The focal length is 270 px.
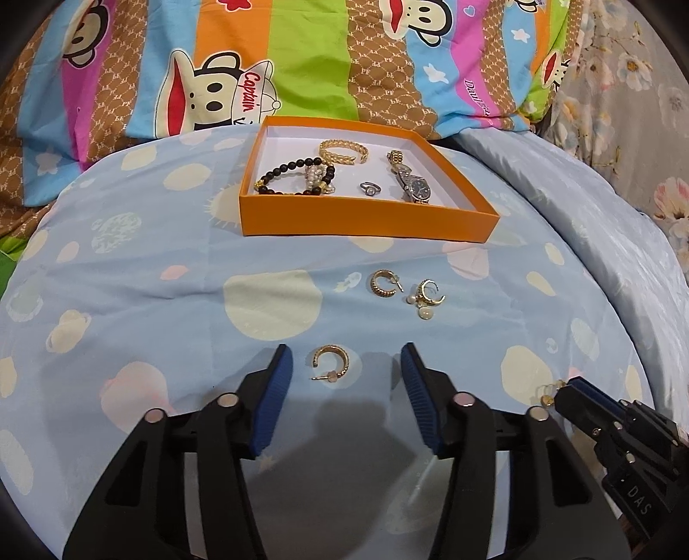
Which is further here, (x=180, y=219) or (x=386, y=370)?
(x=180, y=219)

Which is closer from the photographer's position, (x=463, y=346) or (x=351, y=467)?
(x=351, y=467)

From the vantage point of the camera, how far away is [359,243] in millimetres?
185

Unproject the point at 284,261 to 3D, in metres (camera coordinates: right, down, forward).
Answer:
(-0.037, -0.011, 0.163)

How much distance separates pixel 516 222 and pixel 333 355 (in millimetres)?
270

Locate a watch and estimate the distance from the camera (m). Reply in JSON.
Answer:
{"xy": [409, 183], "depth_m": 0.231}

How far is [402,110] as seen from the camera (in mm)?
394

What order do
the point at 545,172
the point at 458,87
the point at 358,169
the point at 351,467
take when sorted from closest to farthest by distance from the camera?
the point at 351,467 < the point at 358,169 < the point at 545,172 < the point at 458,87

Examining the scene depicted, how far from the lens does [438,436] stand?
64mm

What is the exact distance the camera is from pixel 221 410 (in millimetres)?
68

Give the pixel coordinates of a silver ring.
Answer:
(370, 188)

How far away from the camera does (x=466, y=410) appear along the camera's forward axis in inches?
2.70

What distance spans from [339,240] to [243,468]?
0.150m

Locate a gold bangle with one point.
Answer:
(343,151)

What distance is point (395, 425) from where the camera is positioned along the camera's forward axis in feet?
0.357

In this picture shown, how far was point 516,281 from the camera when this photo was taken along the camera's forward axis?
192 mm

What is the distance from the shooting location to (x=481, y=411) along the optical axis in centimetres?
6.7

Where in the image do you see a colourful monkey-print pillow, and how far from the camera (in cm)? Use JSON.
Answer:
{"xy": [302, 65], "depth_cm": 33.7}

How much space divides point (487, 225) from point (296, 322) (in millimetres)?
175

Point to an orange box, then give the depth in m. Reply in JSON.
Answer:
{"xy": [366, 216], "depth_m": 0.177}

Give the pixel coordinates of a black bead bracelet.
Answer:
[297, 177]

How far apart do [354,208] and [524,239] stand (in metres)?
0.204

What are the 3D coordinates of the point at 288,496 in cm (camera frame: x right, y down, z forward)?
(-2.3, 8.9, 8.1)
